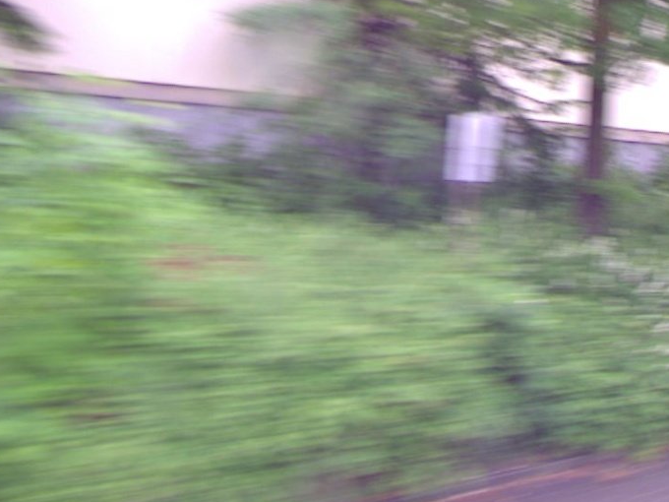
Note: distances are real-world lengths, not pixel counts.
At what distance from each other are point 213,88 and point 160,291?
6.39 m

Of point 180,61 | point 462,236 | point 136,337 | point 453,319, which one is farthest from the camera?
point 180,61

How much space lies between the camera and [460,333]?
5053 mm

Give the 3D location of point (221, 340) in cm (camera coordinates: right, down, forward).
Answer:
(-49, 37, 432)

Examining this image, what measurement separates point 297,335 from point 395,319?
0.87 m

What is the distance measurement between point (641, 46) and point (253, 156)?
167 inches

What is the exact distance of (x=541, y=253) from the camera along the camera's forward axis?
6.79m

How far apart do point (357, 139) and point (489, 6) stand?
1925 mm

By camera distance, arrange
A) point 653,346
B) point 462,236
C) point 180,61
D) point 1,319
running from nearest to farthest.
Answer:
point 1,319 → point 653,346 → point 462,236 → point 180,61

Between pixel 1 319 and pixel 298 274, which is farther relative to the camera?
pixel 298 274

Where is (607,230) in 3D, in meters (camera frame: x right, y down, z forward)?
(2.36, -0.17, 8.32)

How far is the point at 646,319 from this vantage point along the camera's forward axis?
20.1ft

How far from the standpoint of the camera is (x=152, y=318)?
15.0ft

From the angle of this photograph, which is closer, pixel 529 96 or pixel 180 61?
pixel 180 61

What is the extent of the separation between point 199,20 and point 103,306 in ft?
21.6

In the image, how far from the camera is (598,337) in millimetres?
5854

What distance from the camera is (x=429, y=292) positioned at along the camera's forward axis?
17.6ft

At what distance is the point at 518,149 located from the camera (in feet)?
35.2

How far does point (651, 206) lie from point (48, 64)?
640 cm

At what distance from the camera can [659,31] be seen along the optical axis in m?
6.36

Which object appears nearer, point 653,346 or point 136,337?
point 136,337

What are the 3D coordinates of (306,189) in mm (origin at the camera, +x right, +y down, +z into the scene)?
(-239, -521, 8584)

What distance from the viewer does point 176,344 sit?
4198 mm
